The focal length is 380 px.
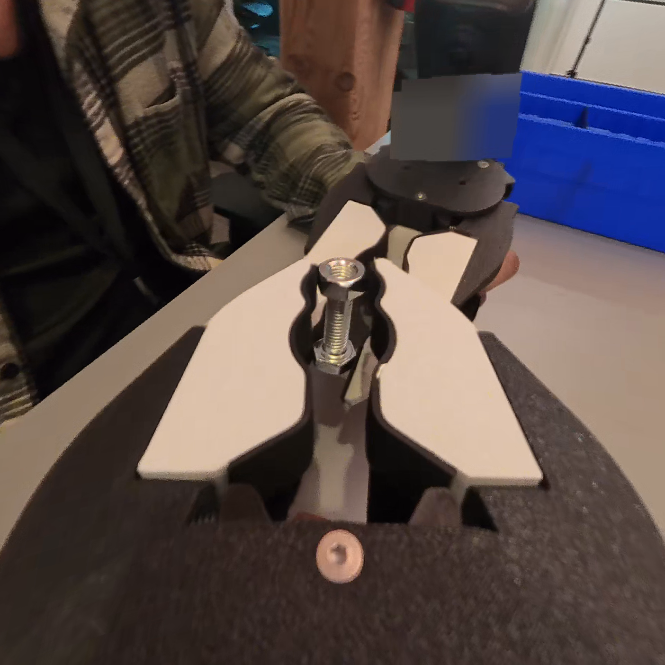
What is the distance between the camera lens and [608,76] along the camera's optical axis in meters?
3.584

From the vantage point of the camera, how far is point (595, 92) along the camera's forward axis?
0.450 meters

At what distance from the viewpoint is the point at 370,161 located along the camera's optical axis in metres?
0.198

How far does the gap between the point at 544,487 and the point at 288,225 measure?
350 millimetres

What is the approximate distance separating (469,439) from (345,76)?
29.39 inches

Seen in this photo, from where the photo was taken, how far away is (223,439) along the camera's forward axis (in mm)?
71

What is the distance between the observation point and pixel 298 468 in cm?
8.0

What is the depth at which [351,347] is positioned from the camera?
15.4 cm

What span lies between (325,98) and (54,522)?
786mm

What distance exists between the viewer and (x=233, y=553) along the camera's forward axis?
0.053m

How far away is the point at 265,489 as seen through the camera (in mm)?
75

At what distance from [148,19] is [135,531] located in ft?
1.236

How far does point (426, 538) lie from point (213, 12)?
0.436 metres

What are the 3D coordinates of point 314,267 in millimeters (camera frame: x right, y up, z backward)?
(-6, 21, -120)

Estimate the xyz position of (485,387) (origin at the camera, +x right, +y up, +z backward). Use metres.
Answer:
(0.032, -0.011, -0.080)

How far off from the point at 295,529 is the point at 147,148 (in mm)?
367

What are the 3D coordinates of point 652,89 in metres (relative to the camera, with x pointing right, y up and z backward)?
(3.221, 2.442, -3.498)

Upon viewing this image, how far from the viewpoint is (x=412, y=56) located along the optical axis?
201.4 centimetres
